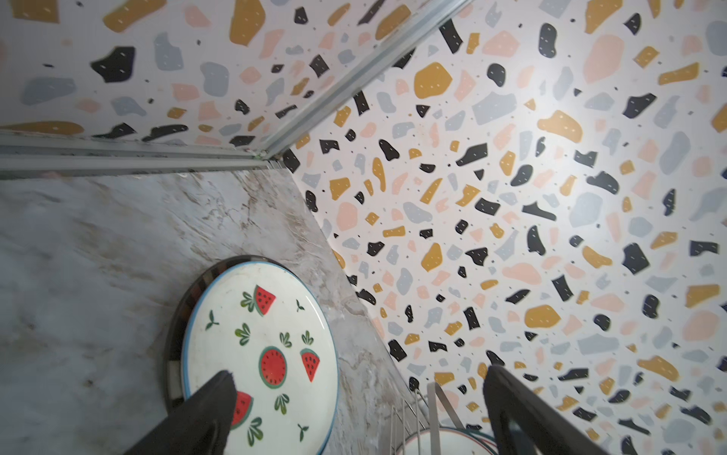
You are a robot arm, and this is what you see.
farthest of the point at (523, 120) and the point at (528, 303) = The point at (528, 303)
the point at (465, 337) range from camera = 59 centimeters
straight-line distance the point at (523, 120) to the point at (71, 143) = 64 centimeters
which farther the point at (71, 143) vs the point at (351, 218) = The point at (351, 218)
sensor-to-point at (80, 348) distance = 18 centimeters
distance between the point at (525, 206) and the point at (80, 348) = 62 centimeters
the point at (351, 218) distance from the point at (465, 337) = 37 centimeters
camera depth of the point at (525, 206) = 50 centimeters
